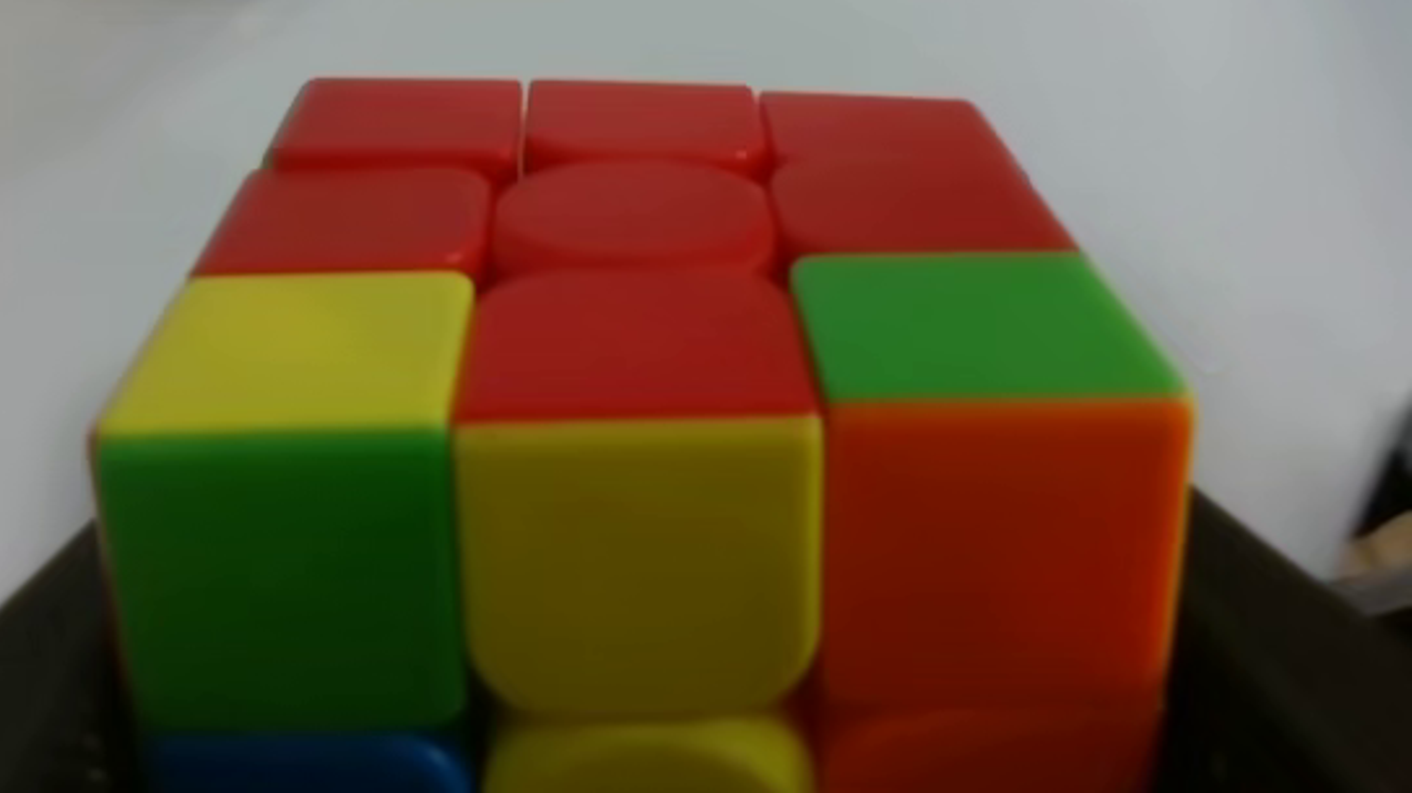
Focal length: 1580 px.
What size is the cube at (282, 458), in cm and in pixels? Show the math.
True span ≈ 2.5 cm
Endpoints: (282, 276), (282, 731)
Span in pixels = 731 − 276 = 455 px
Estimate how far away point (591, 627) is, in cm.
8.1
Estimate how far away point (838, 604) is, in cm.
8.1
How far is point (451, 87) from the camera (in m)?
0.125
